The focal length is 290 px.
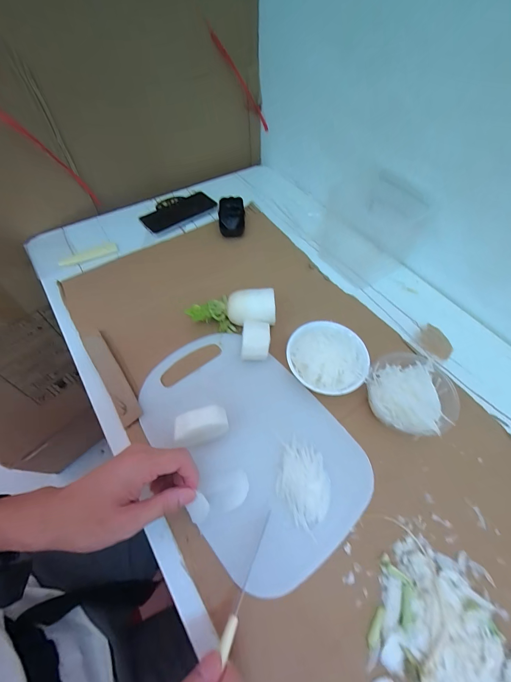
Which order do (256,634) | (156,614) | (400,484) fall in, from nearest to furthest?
1. (256,634)
2. (400,484)
3. (156,614)

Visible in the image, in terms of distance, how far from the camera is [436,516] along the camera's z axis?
0.345 metres

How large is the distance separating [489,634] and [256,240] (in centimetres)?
60.8

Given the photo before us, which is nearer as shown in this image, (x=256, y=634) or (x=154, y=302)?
(x=256, y=634)

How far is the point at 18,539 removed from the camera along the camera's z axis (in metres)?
0.245

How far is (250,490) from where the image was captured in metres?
0.345

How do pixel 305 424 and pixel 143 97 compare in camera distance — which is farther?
pixel 305 424

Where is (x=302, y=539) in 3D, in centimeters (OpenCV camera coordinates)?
(5.2, 21.9, 32.2)

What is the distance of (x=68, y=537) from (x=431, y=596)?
35.5 centimetres

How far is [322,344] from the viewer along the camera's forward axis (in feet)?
1.329

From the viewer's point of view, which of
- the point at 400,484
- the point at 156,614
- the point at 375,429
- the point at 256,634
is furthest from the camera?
the point at 156,614

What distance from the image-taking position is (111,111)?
0.352 meters

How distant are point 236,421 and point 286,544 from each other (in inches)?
5.88

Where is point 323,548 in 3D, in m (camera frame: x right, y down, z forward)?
(0.075, 0.227, 0.319)

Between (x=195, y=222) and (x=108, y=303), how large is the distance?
260mm

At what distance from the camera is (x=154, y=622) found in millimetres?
486

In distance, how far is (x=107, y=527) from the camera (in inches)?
9.76

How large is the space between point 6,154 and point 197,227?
323 millimetres

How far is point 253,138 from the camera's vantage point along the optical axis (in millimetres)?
808

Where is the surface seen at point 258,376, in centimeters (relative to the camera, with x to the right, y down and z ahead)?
(0.5, 5.2, 42.6)

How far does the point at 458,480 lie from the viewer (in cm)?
36.9

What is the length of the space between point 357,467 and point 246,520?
14.8 centimetres
